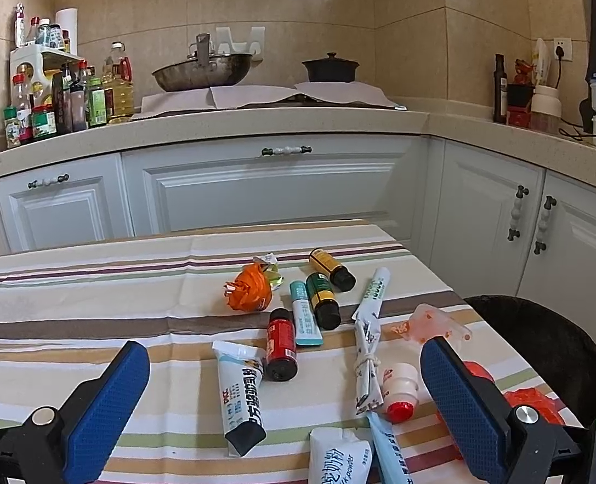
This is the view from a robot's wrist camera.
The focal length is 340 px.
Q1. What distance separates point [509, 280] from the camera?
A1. I'd estimate 651 millimetres.

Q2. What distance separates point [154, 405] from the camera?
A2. I'd estimate 209 millimetres.

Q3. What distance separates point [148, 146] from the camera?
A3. I'd estimate 704 millimetres.

